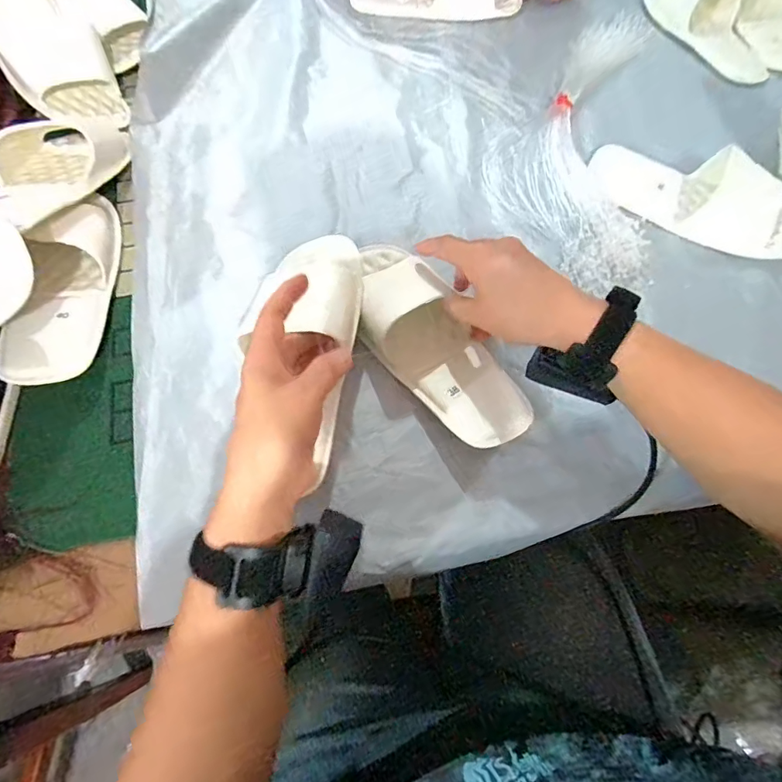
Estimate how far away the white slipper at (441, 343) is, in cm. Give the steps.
Edges: (361, 251), (523, 433)
Actual size across the line of sight: about 21.5 cm
Size in the image = sqrt((523 - 361)^2 + (433 - 251)^2) = 244 px
Focal length: about 470 px
Depth = focal length * actual size / size in the image = 470 * 21.5 / 244 = 41.4 cm
